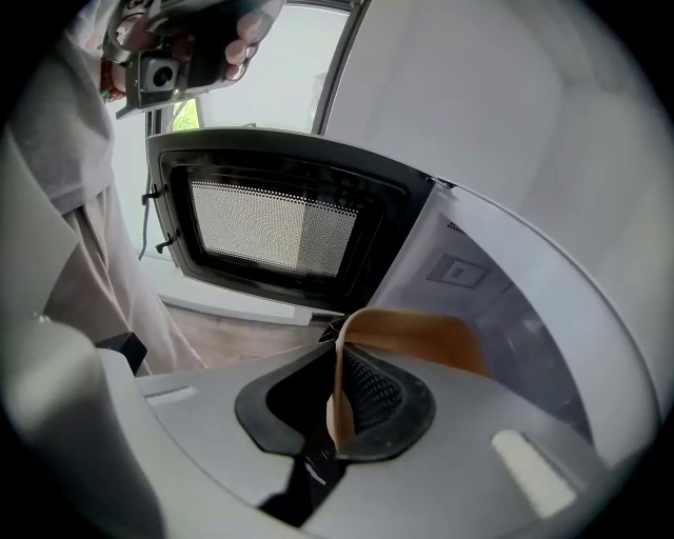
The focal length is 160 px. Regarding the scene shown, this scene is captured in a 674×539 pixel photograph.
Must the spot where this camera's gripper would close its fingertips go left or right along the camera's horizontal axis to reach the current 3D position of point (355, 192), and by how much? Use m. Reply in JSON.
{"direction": "right", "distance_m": 0.024}

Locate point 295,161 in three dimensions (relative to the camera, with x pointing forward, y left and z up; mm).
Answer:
(124, 38, 94)

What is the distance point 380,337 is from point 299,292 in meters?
0.153

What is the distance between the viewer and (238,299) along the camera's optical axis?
81.5cm

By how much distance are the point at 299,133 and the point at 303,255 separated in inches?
5.56

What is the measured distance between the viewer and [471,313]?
0.888ft

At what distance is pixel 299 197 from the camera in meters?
0.157

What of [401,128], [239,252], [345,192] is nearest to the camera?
[345,192]

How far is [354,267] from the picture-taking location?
212mm

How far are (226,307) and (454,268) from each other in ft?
3.615

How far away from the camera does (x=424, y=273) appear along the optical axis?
22.5 centimetres

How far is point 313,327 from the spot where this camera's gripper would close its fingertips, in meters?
0.929

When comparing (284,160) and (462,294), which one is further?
(462,294)

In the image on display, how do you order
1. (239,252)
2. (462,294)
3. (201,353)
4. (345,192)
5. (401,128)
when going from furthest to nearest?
(201,353), (401,128), (462,294), (239,252), (345,192)

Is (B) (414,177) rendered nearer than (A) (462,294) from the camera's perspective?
Yes

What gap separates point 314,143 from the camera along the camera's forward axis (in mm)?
113

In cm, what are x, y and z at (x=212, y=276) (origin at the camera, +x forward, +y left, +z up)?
(23.0, 21.5, -1.7)

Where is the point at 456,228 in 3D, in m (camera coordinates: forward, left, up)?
(0.147, -0.130, 0.041)

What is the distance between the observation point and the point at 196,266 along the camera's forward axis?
0.708ft

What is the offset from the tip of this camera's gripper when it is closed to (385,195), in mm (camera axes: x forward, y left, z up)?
(36, -54, 122)

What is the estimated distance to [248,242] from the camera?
0.652 feet

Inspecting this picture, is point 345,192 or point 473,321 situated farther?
point 473,321

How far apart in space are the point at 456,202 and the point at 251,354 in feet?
3.399

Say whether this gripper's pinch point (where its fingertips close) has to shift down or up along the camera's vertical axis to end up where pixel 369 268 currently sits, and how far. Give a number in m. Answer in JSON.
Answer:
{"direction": "up", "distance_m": 0.050}

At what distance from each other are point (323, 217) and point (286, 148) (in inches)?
3.11

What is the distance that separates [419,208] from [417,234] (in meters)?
0.028

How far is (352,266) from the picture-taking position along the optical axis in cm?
21.3
